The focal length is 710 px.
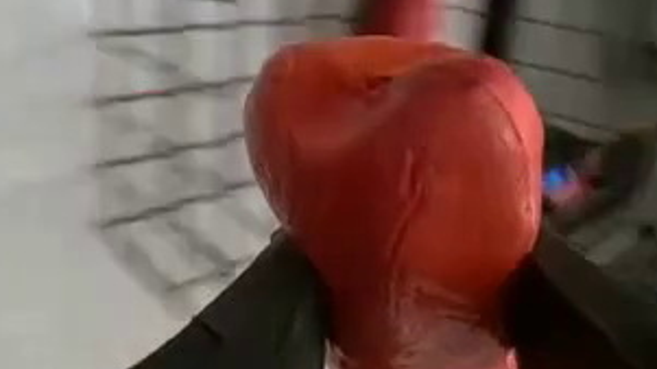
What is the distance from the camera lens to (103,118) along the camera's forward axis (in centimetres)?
27.5

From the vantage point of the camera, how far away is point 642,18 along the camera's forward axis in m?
3.060

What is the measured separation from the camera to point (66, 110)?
0.262 metres

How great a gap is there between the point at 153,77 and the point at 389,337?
215 millimetres

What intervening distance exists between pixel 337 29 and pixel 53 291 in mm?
182

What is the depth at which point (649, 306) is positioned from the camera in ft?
0.253

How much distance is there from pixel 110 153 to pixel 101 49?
0.043 m

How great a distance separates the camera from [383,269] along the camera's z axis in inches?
3.59

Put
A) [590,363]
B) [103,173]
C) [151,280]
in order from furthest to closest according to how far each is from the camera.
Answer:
[151,280]
[103,173]
[590,363]

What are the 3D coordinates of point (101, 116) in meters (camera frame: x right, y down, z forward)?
(-0.088, -0.026, 0.274)

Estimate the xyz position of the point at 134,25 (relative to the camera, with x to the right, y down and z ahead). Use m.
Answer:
(-0.075, -0.062, 0.271)

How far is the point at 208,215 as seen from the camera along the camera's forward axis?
336 millimetres

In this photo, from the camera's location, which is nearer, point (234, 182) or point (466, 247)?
point (466, 247)

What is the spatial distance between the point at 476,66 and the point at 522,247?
2.4 centimetres

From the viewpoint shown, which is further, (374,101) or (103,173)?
(103,173)

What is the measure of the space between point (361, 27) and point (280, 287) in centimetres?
29.3

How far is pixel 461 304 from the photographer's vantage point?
0.095 metres

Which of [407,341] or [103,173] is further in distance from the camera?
[103,173]

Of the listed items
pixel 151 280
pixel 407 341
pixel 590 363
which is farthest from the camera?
pixel 151 280

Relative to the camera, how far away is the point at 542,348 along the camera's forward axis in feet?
0.289

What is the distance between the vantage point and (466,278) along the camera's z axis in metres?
0.093

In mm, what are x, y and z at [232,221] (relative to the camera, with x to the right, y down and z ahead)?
(-47, 18, 349)
